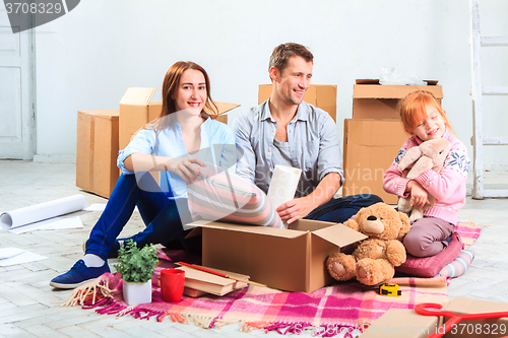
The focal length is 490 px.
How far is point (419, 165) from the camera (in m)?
1.728
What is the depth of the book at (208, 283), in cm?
147.2
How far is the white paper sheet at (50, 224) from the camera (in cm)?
242.8
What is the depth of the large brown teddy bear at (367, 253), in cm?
157.9
